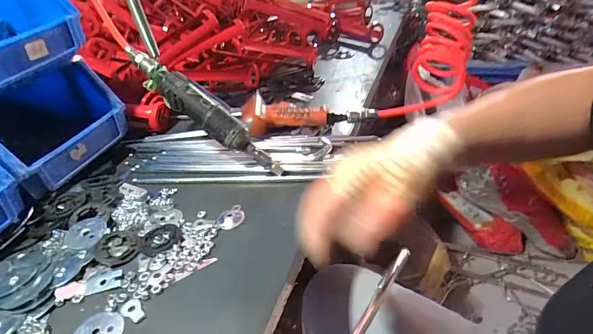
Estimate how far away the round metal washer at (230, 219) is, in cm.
45.3
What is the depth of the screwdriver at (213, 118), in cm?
50.4
